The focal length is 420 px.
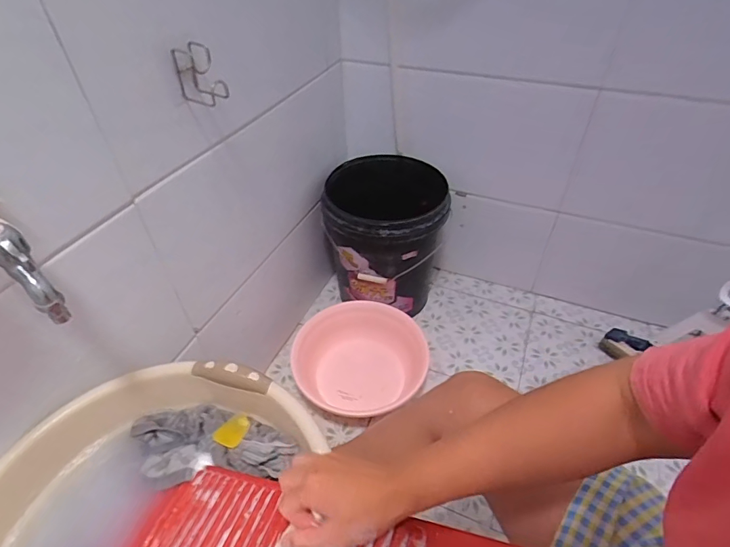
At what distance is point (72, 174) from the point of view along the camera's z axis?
52.1 centimetres

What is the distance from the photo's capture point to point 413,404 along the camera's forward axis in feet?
2.24

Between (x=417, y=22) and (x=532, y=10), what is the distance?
33.8 centimetres

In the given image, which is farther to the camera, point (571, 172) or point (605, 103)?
point (571, 172)

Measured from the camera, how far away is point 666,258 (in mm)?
1057

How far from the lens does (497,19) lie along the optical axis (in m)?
0.72

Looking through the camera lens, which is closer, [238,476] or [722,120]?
[238,476]

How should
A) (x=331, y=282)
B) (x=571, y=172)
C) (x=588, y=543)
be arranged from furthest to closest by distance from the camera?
(x=331, y=282)
(x=571, y=172)
(x=588, y=543)

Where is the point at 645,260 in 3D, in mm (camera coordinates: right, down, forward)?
(722, -34, 1083)

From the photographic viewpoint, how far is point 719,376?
26.4 centimetres

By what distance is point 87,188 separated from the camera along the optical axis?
539mm

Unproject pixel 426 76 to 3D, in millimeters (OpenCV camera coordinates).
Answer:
(149, -477, 1021)

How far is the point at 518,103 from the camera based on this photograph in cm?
97.3

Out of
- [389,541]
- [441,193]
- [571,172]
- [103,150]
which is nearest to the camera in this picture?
[389,541]

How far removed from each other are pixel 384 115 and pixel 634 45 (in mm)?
618

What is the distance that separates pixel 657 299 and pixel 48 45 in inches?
53.39

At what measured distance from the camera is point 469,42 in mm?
845

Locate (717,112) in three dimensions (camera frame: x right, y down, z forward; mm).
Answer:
(671, -308, 802)

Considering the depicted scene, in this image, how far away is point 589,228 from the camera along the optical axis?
1081mm

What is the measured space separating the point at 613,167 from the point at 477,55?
0.40 metres

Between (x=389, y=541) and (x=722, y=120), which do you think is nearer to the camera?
(x=389, y=541)

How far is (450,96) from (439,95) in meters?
0.03

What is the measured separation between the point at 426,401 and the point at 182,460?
359 millimetres
